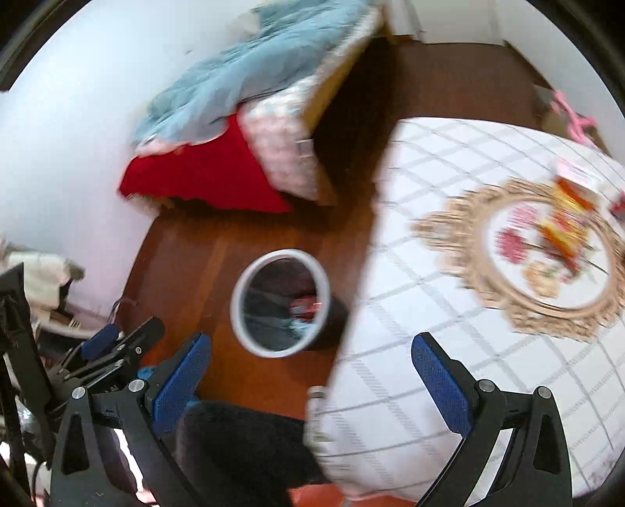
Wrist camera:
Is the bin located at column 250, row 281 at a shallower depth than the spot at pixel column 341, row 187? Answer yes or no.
yes

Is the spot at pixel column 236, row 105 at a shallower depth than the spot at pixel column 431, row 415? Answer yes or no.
no

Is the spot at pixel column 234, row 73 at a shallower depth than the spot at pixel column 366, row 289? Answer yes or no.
no

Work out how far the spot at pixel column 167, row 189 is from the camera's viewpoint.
112.1 cm

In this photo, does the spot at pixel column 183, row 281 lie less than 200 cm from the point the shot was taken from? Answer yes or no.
yes

